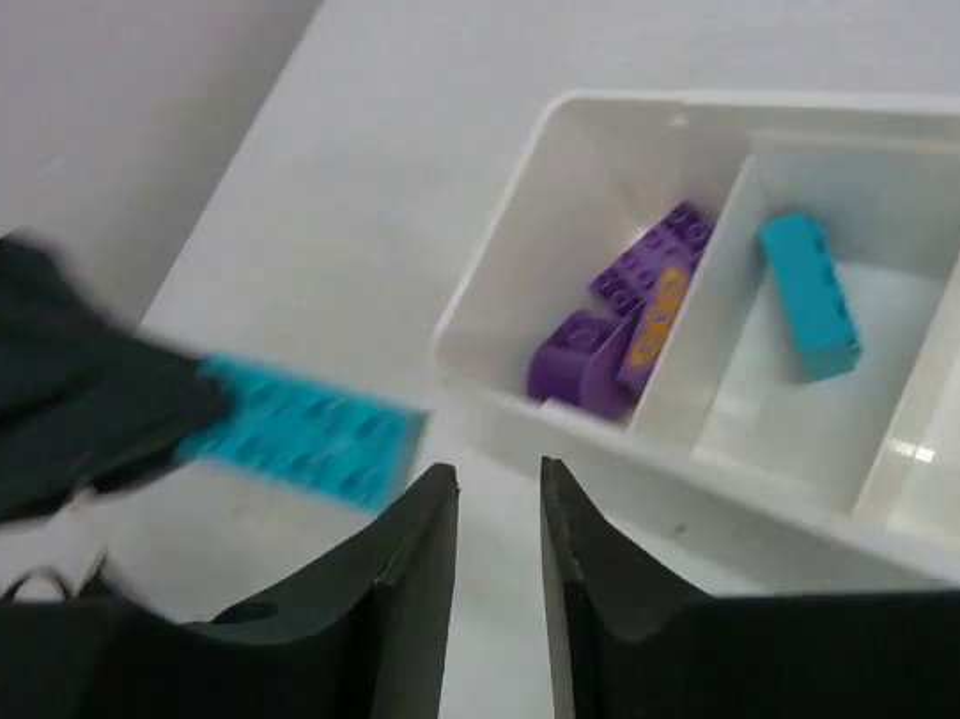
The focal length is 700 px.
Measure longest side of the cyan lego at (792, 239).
69 mm

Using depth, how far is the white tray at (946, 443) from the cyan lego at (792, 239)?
99 mm

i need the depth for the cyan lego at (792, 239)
288 mm

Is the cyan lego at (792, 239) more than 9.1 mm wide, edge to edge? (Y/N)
Y

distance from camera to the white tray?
264 mm

